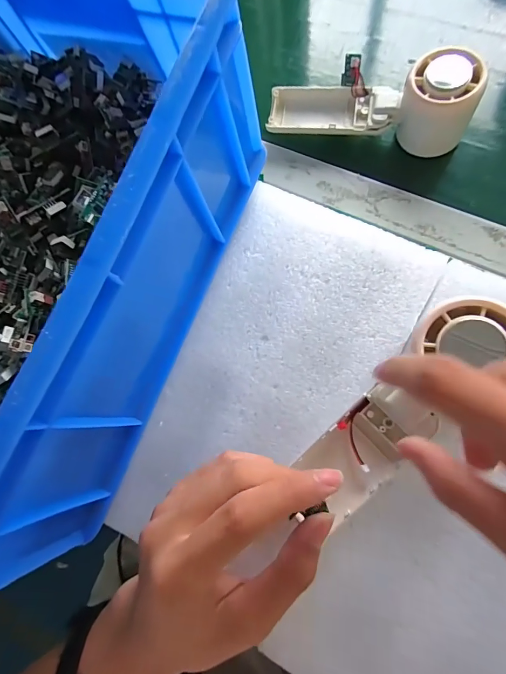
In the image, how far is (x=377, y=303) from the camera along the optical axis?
251mm

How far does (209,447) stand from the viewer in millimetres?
248

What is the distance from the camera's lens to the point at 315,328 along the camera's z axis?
0.836 ft

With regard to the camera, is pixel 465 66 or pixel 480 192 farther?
pixel 480 192

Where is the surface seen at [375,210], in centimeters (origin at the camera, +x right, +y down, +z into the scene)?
(10.2, -10.5, 30.3)

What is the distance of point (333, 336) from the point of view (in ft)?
0.826

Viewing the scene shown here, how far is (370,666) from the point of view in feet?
0.674

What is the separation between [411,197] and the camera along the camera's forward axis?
301mm

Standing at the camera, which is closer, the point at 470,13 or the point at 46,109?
the point at 46,109

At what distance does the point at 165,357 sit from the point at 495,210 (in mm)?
286

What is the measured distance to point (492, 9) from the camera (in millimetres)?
621

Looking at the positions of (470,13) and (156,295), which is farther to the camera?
(470,13)

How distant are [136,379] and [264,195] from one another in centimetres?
17.1

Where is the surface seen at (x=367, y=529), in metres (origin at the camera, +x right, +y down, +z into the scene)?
(0.069, 0.117, 0.221)

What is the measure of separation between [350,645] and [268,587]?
0.088 meters

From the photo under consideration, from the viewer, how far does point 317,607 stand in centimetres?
21.8

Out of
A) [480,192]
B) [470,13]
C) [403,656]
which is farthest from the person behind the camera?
[470,13]

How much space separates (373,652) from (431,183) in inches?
13.30

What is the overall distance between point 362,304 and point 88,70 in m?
0.249

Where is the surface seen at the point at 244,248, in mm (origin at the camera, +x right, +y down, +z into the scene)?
(-7, -68, 279)

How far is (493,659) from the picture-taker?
19.5cm

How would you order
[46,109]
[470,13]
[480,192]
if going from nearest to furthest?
[46,109] → [480,192] → [470,13]

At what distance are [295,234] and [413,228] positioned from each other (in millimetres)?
99
